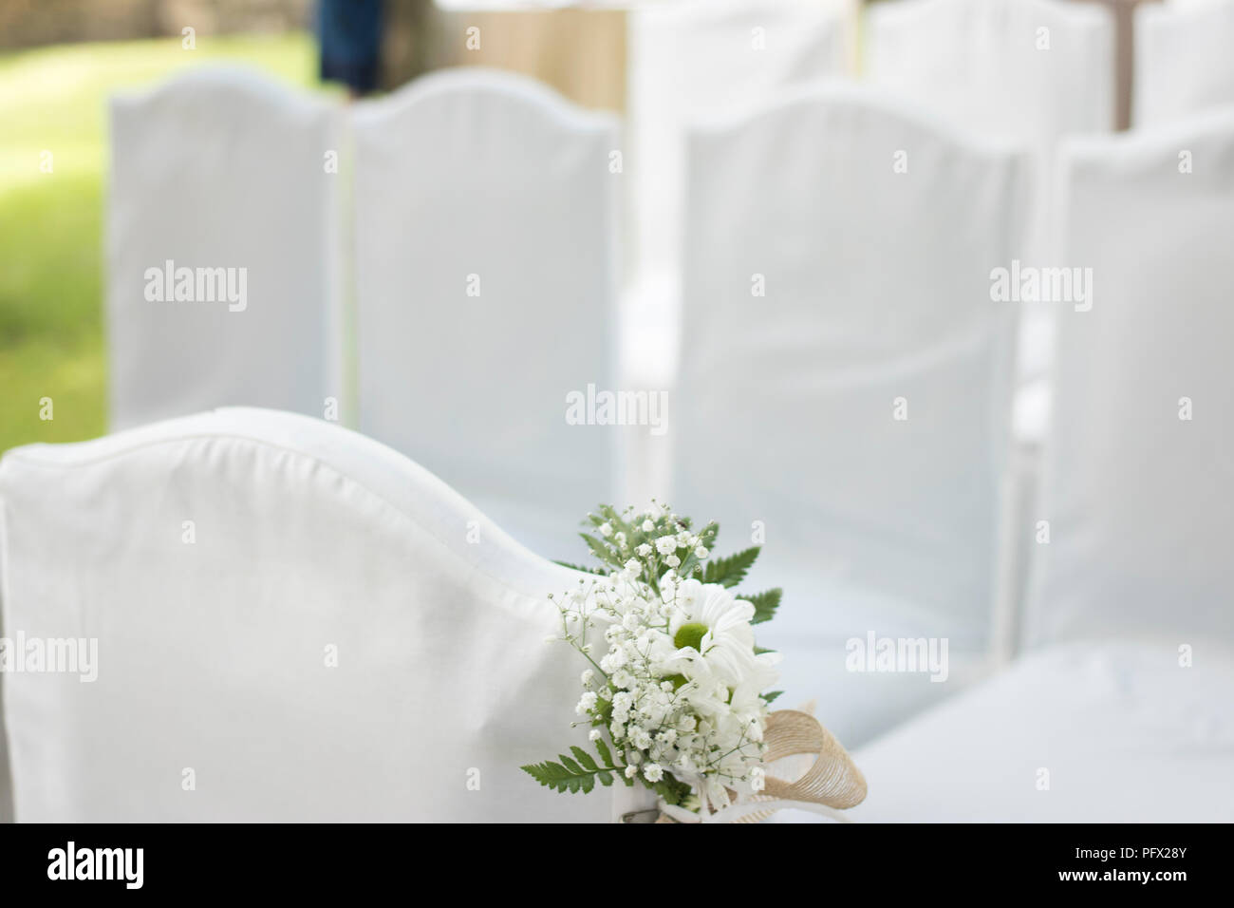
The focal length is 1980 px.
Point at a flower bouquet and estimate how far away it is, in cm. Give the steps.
Position in the image: (682, 678)
Edge pixels: (588, 516), (764, 814)
Span in pixels = √((764 − 588)² + (814 − 516)²) = 346 px
True span ≈ 18.6 cm
Depth = focal length × true span ÷ span in pixels = 1980 × 18.6 ÷ 346 = 106.4 cm
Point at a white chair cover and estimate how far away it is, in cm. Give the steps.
Position in the image: (848, 381)
Edge pixels: (833, 89), (868, 731)
Span in pixels = √((868 − 833)² + (731 − 89)²) = 643 px
True span ≈ 66.9 cm
Depth = focal length × true span ÷ span in pixels = 1980 × 66.9 ÷ 643 = 206.0 cm
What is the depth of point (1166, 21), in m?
2.831
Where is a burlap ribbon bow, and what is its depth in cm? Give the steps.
Position in the image: (781, 768)
Edge pixels: (658, 821), (846, 754)
Span in pixels = √((846 − 658)² + (821 − 754)²) = 200 px
True span ≈ 11.6 cm
Depth = focal length × true span ÷ span in pixels = 1980 × 11.6 ÷ 200 = 114.8 cm
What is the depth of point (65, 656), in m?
1.226
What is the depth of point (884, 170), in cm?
200.5
